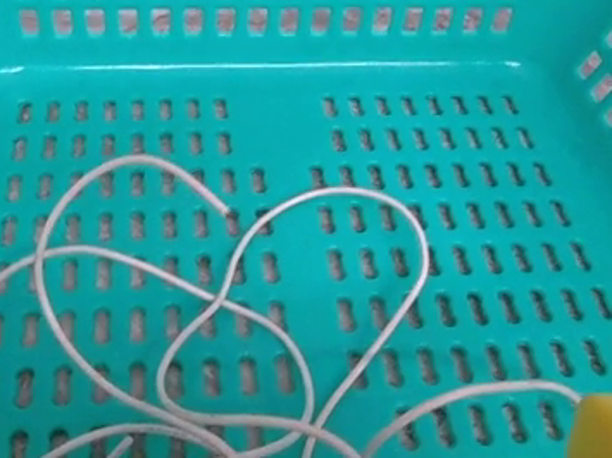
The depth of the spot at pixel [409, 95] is 33 cm.
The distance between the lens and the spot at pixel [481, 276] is 28 cm.
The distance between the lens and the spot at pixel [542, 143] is 32 cm.
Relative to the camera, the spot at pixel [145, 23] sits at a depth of 30 cm.
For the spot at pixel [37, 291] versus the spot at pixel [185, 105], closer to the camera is the spot at pixel [37, 291].
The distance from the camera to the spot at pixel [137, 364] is 24 cm.
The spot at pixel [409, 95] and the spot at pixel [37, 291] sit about 19 cm from each other.
